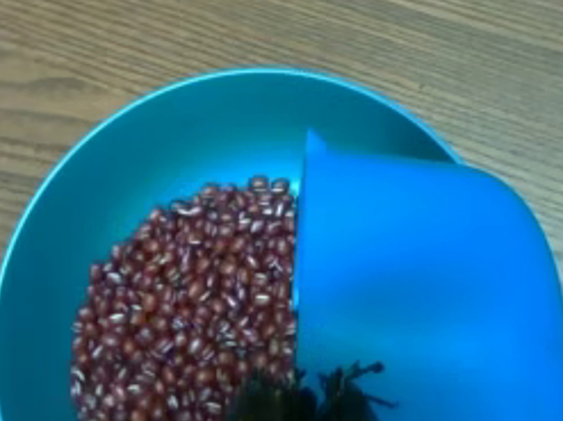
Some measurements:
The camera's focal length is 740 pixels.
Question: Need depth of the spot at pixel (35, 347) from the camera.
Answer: 25.4 centimetres

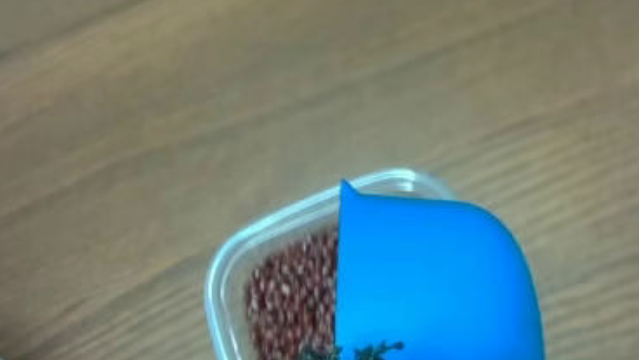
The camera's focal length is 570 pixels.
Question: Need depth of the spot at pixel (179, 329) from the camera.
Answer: 40.2 centimetres

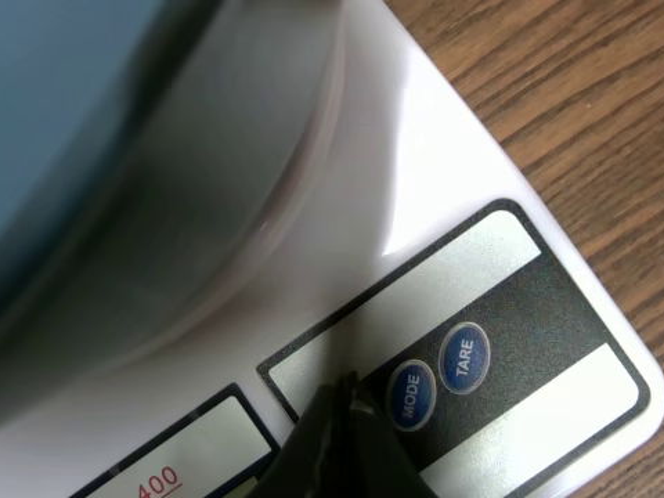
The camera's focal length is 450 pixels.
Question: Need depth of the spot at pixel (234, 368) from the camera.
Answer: 10.2 centimetres

